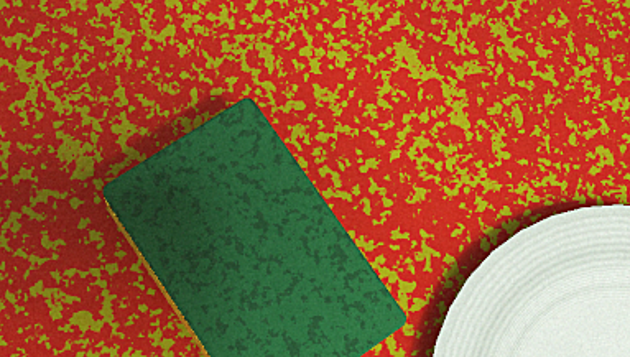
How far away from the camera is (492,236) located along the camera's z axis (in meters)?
0.33

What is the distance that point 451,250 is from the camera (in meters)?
0.33

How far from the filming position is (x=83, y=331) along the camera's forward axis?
0.962 ft

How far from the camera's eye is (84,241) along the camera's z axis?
30.2cm

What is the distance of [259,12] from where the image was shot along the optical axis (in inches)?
13.27

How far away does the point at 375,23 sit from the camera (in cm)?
34.5

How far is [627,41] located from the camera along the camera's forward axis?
36.3 centimetres

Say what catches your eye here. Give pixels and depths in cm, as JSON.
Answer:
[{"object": "sponge", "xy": [252, 259], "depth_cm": 27.9}]

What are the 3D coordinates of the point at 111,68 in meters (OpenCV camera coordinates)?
(-0.081, -0.044, 0.320)

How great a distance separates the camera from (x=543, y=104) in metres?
0.35

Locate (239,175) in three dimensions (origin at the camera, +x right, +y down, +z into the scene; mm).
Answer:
(-27, -1, 285)
